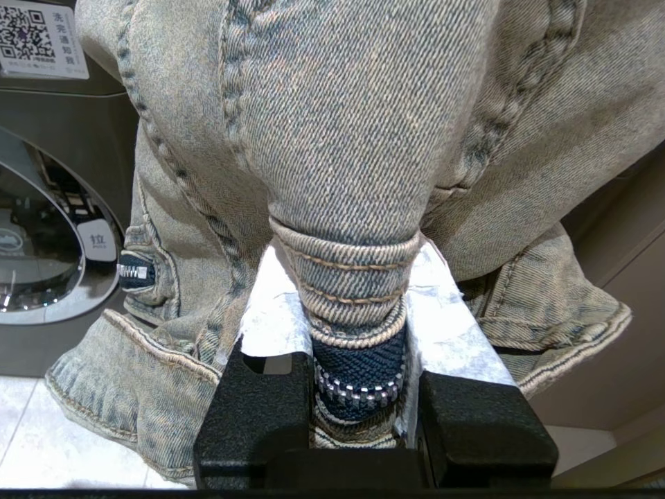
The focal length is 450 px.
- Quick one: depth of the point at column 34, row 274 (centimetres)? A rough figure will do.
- 81 centimetres
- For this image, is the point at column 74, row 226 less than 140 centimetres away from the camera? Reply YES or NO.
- YES
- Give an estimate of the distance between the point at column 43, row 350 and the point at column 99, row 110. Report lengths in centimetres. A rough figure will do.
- 71 centimetres
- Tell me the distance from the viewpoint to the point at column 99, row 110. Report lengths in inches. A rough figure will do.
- 22 inches
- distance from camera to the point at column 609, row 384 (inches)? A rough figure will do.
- 43 inches
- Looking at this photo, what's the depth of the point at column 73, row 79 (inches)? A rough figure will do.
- 21 inches
